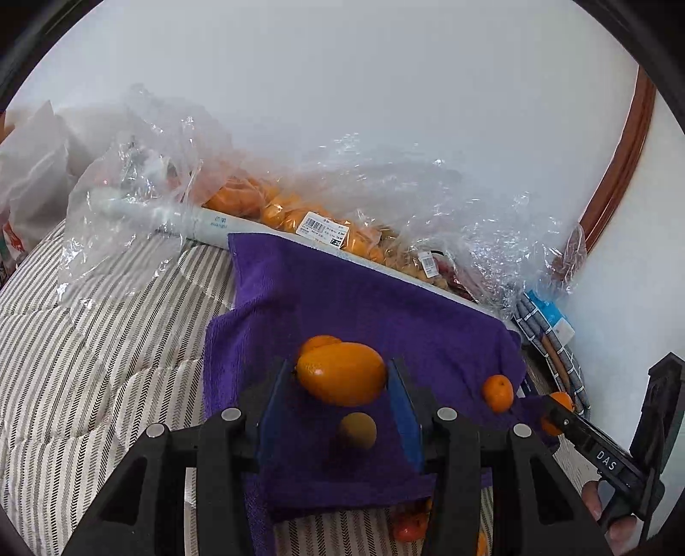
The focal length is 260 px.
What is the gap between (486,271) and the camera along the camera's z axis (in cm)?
36.1

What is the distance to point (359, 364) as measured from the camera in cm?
11.4

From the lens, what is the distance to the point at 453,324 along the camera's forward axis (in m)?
0.30

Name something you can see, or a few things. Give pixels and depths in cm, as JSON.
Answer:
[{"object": "small orange", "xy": [498, 393], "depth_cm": 21.2}, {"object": "oval orange fruit", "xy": [342, 374], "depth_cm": 11.1}, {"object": "purple towel", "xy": [342, 299], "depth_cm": 25.3}, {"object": "small yellowish fruit", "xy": [357, 430], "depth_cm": 14.4}]

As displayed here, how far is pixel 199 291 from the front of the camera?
19.9 centimetres

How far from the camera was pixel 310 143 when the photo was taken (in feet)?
1.03

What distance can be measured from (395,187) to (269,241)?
0.22 m

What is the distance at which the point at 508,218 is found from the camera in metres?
0.33

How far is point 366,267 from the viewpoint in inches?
10.52

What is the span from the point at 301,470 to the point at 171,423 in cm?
7.9

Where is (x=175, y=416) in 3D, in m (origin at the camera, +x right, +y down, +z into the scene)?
(-0.096, 0.070, 0.121)

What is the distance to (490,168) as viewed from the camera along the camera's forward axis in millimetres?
360

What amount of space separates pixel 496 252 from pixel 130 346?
0.45m

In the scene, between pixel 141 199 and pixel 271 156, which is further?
pixel 271 156

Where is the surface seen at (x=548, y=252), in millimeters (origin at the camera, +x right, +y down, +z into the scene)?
(312, -66, 296)

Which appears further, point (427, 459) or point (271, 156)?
point (271, 156)

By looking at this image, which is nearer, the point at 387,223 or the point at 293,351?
the point at 293,351

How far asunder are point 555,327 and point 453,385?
33.2cm
